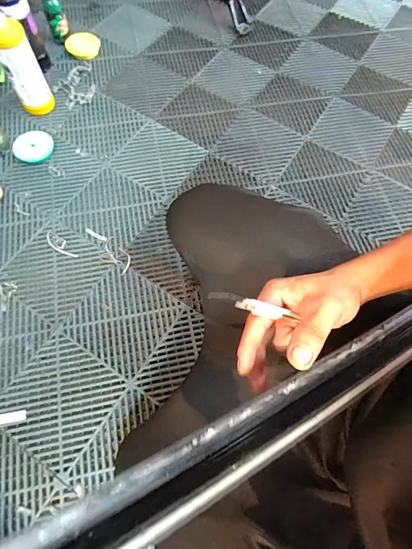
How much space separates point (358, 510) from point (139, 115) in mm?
954

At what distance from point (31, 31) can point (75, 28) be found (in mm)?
199

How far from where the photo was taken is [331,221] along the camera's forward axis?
31.11 inches

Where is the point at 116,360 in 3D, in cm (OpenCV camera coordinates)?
(-18.5, 17.9, 64.8)

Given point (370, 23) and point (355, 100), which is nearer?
point (355, 100)

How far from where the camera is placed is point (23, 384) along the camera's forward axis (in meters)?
0.620

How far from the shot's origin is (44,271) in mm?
707

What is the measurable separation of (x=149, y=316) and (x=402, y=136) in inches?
34.32

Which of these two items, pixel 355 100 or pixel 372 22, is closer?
pixel 355 100

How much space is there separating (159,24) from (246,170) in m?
0.637

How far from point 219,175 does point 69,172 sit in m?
0.389

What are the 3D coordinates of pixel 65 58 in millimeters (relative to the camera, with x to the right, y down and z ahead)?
(-422, -648, 939)

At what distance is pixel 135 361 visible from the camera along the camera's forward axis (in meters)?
0.651

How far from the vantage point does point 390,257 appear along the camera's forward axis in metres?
0.300

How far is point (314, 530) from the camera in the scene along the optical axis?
0.320m

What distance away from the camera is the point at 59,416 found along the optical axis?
604mm

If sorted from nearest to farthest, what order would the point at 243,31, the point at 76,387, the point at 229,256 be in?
1. the point at 229,256
2. the point at 76,387
3. the point at 243,31

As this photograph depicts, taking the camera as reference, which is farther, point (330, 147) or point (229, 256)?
point (330, 147)

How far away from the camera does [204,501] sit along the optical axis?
208 millimetres

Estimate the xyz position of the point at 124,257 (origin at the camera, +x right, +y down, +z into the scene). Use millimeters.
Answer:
(-190, -40, 731)

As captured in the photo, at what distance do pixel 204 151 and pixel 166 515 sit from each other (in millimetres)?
820

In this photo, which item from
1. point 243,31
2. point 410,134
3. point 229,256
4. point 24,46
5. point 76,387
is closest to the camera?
point 229,256

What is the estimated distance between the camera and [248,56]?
992mm
